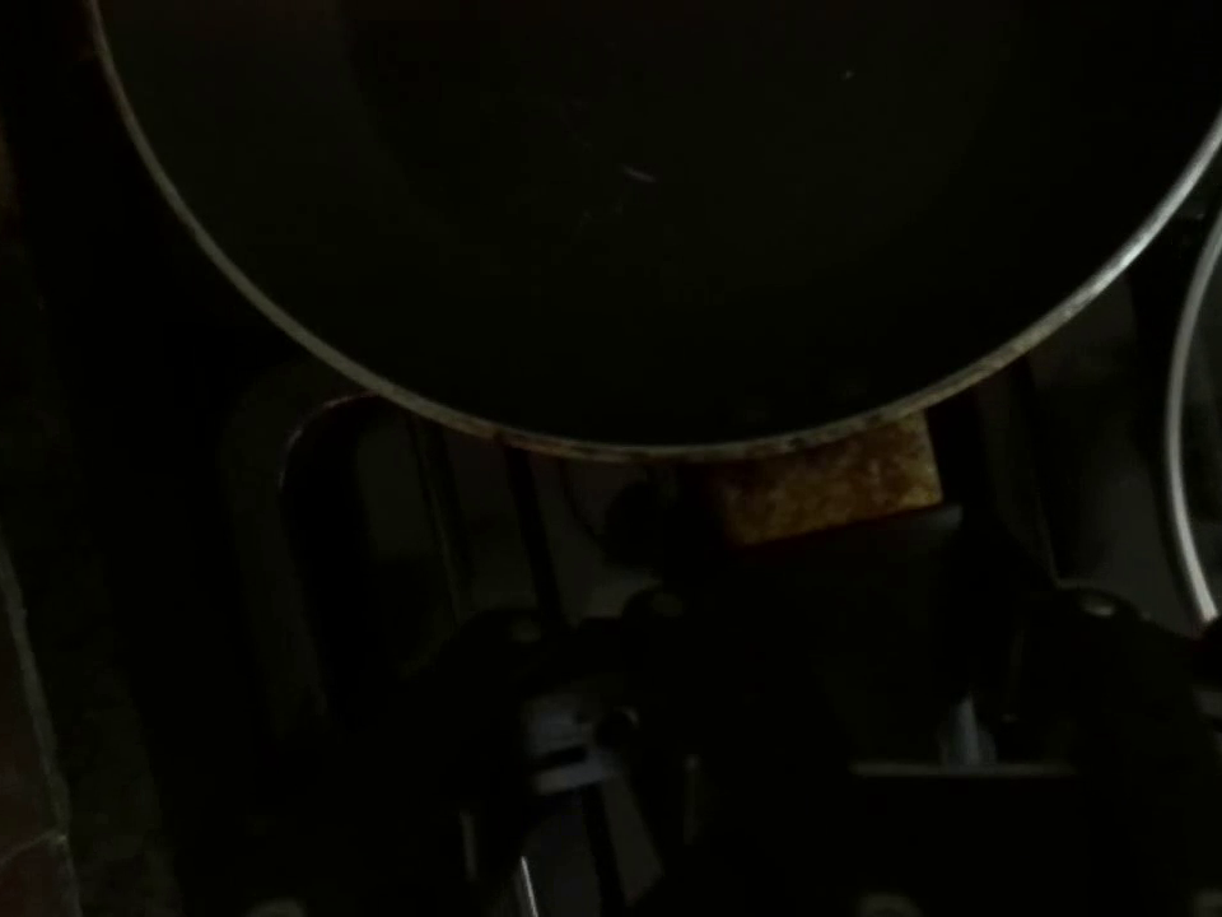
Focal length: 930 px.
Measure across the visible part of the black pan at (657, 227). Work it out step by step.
True span ≈ 15.0 cm
Opposite edges: (191, 228), (1157, 228)
Span in the image = 1157 - 191 = 966 px
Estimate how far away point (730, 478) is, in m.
0.148
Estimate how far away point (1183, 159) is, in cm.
13.8
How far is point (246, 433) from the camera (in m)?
0.241
